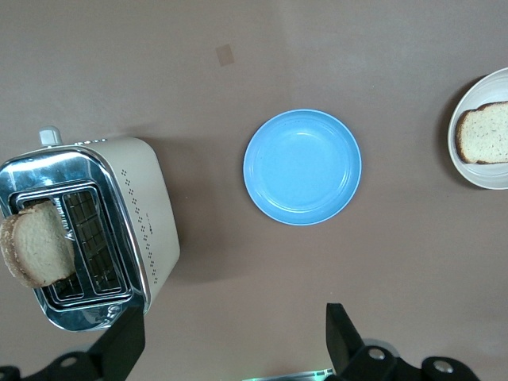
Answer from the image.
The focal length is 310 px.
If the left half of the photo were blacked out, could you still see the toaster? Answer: no
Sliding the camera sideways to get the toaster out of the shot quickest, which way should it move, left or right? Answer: right
